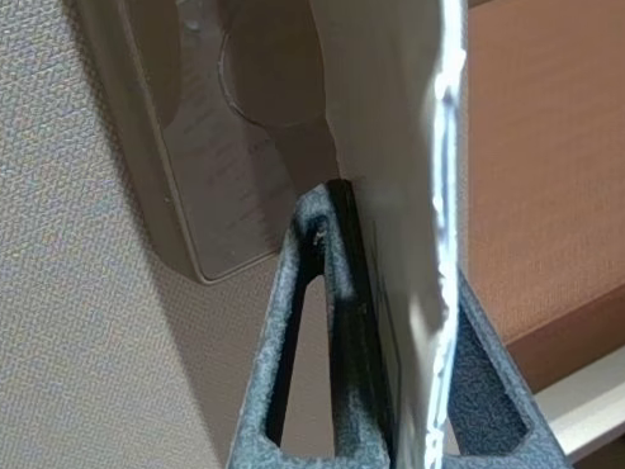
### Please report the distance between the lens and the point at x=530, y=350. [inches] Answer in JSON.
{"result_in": 24.6}

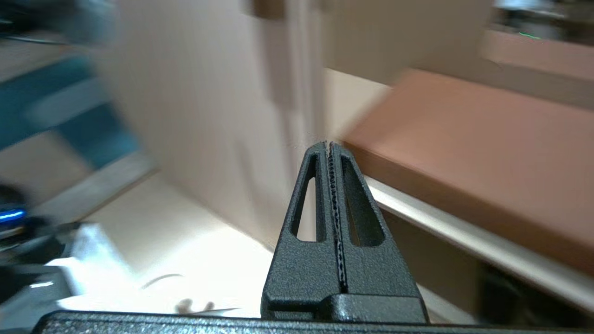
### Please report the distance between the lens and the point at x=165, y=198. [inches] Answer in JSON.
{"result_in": 53.9}

